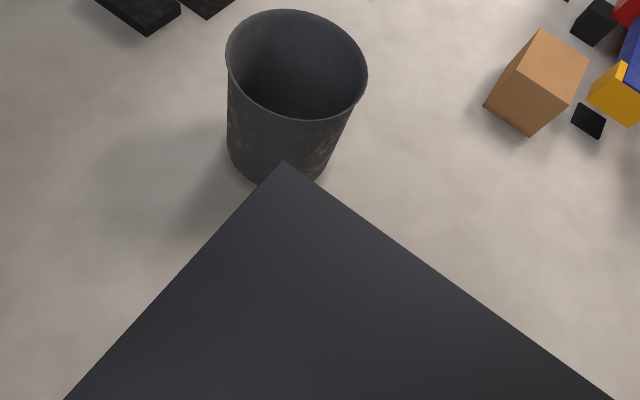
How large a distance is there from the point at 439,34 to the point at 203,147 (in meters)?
1.526

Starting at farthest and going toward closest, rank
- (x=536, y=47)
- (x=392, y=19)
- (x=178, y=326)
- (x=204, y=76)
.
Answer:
(x=392, y=19)
(x=536, y=47)
(x=204, y=76)
(x=178, y=326)

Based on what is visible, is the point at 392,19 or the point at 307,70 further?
the point at 392,19

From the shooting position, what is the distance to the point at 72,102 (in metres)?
1.614

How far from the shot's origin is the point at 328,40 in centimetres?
141.7

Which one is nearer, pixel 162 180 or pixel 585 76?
pixel 162 180

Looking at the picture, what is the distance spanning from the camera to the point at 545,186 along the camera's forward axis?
1.987 metres

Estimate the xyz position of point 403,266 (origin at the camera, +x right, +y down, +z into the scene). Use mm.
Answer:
(146, 117, 697)

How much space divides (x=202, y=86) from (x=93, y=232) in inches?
30.58

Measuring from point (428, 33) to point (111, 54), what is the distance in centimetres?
165.7

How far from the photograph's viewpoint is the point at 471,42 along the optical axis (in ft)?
7.637

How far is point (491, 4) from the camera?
2.528 m

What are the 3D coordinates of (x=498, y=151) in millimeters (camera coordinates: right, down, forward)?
(905, -246, 2016)

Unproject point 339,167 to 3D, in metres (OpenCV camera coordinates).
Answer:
(0.087, -0.144, 1.766)

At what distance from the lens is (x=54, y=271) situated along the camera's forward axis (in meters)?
1.343

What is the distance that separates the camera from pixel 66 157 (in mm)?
1514

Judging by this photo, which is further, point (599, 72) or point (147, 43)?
point (599, 72)

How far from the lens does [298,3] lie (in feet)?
7.036

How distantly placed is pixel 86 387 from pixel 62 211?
3.659 ft

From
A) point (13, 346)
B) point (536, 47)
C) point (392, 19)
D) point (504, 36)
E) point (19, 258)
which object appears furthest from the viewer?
point (504, 36)

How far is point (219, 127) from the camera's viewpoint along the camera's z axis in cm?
171.7

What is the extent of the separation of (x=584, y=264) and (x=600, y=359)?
0.413 metres

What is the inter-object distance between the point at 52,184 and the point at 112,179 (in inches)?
7.88
